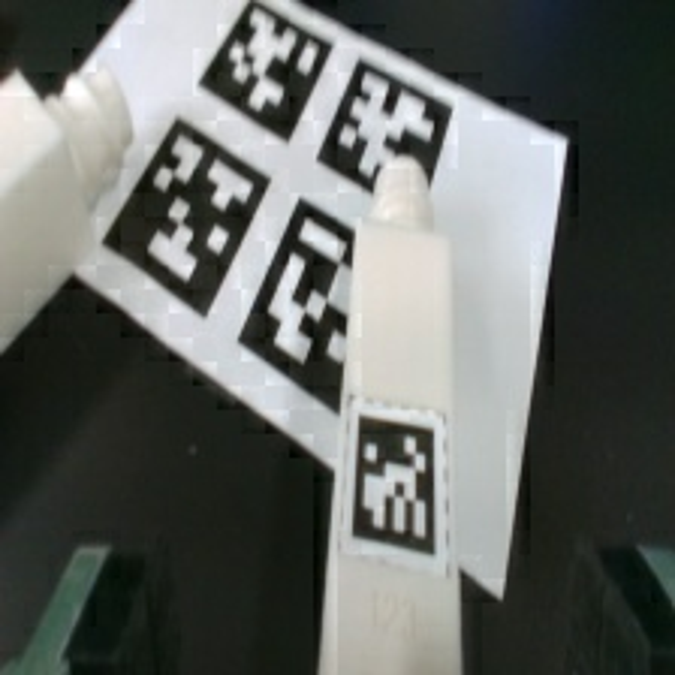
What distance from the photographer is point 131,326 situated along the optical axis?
0.172m

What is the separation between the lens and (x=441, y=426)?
0.125 meters

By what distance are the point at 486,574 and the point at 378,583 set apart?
49 mm

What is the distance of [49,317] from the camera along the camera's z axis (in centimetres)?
17.2

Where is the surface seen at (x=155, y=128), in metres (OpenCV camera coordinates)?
(-0.083, -0.051, 0.212)

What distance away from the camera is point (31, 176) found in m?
0.157

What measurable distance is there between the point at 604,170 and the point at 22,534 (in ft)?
0.772

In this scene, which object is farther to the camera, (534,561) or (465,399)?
(465,399)

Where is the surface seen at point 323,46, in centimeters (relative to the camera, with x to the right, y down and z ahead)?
(-0.9, -8.0, 23.9)

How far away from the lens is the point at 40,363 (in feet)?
0.540

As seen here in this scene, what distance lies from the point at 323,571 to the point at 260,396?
0.042 meters

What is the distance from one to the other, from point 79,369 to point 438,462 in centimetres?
12.3

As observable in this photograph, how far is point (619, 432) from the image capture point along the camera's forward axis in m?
0.163

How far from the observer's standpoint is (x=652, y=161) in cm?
21.6

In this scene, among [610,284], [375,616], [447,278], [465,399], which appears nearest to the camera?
[375,616]

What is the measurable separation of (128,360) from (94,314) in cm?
1.8

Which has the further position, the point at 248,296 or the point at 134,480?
the point at 248,296

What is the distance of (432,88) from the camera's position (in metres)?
0.230

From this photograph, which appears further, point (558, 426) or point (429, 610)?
point (558, 426)

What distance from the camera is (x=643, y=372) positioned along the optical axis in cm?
17.3

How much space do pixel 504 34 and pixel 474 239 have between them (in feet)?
0.301

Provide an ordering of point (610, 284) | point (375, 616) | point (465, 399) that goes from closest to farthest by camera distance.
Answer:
point (375, 616), point (465, 399), point (610, 284)

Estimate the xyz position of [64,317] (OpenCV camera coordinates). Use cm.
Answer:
(-10.0, -0.3, 17.2)
